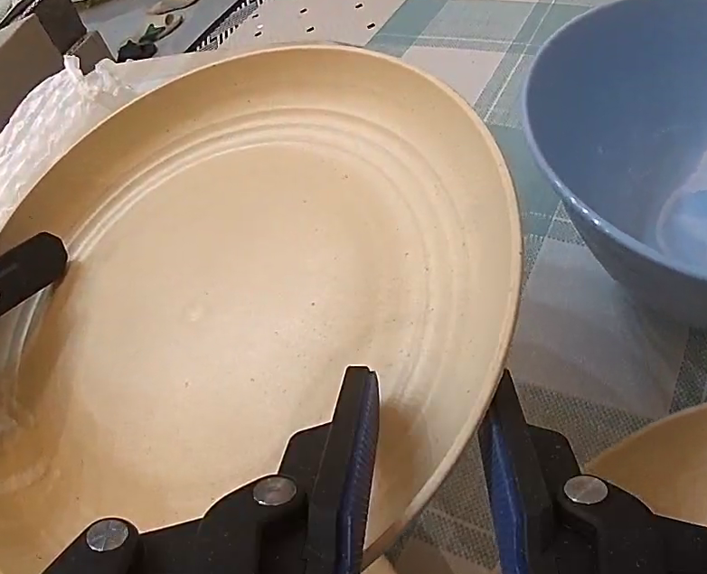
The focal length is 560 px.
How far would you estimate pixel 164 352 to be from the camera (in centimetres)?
17.4

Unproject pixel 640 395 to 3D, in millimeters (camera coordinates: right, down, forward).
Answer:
(126, 50, 218)

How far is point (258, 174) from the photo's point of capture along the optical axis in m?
0.183

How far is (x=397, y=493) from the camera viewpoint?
0.362ft

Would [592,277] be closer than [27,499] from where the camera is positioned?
No

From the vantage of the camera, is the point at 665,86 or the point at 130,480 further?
the point at 665,86

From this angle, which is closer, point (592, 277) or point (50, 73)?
point (592, 277)

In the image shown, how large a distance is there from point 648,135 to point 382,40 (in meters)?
0.272

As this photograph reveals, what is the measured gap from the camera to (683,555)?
6.2 cm

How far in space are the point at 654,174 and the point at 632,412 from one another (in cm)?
12.2

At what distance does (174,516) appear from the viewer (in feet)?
0.477

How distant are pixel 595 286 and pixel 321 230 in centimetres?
15.7

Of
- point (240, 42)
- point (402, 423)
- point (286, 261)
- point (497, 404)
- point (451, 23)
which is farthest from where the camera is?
point (240, 42)

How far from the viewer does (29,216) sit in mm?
187

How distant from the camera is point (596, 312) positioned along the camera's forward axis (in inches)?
9.83

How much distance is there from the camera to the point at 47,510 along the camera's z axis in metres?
0.147

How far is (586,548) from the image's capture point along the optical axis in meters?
0.067

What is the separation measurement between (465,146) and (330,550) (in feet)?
0.362

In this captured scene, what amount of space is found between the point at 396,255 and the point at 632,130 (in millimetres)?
166

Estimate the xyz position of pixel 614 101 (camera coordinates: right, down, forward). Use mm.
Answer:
(125, -89, 234)

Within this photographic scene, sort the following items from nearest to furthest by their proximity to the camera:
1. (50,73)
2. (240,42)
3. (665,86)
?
(665,86) < (50,73) < (240,42)

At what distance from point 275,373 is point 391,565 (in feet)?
0.356

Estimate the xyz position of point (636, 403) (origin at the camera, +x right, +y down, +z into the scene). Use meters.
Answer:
(0.123, 0.053, 0.217)
